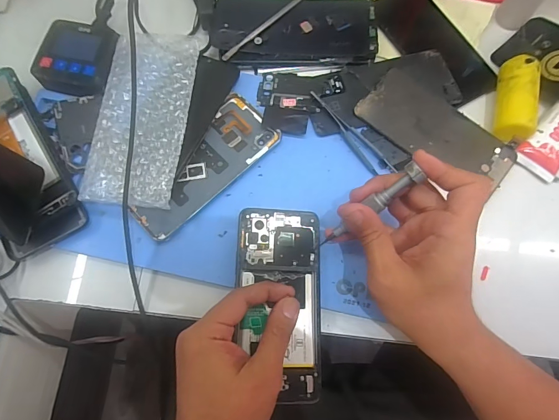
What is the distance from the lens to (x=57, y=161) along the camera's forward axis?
33.1cm

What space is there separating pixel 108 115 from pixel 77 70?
6.0 centimetres

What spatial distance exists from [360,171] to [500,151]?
0.463ft

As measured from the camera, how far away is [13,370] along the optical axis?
32.7 cm

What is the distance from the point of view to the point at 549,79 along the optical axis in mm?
382

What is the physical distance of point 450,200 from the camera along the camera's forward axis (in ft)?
0.85

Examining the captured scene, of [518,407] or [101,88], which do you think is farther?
[101,88]

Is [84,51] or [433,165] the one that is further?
[84,51]

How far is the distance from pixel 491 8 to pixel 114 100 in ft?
1.36

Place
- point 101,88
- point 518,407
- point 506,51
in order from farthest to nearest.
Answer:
point 506,51 > point 101,88 > point 518,407

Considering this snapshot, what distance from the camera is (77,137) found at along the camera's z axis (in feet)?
1.14

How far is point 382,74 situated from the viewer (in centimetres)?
38.2

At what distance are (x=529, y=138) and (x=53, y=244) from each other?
46.6 centimetres

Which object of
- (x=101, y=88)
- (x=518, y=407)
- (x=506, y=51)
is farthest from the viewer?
(x=506, y=51)

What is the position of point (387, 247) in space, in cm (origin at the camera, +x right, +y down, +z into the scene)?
(8.1, 2.8, 27.0)

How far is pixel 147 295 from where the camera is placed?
32.1 cm

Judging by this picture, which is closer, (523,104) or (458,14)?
(523,104)

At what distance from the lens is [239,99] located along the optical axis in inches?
14.75

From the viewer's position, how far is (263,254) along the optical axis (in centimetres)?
31.4

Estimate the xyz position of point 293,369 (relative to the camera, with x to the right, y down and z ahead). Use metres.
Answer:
(0.011, 0.130, 0.288)

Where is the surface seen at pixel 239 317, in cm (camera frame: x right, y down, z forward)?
(-3.1, 8.2, 27.0)

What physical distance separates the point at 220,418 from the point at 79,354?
98.3 centimetres

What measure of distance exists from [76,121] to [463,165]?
37.9cm
